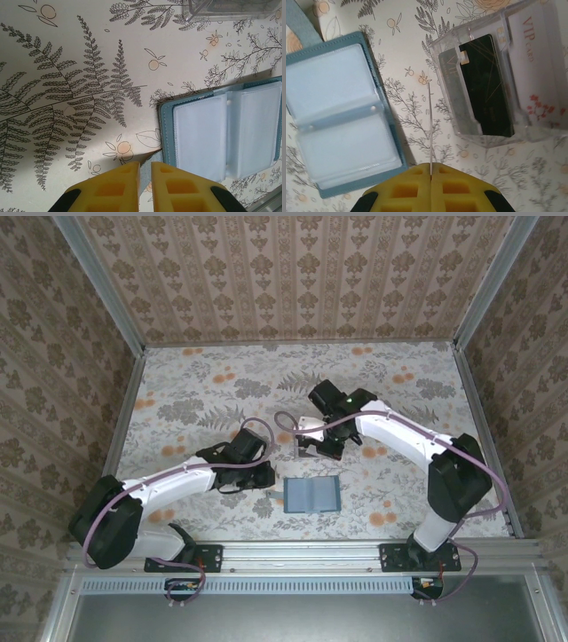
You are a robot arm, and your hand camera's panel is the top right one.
I need the width of the dark card near (486, 84).
3.0 centimeters
Whats the length of the dark card near (486, 84)
8.5 centimeters
Looking at this photo, what's the depth of the pinkish-white VIP card near (535, 66)?
12.7 centimeters
Of the thin pale card near (431, 136) and the dark card near (486, 84), which has the smaller depth?
the dark card
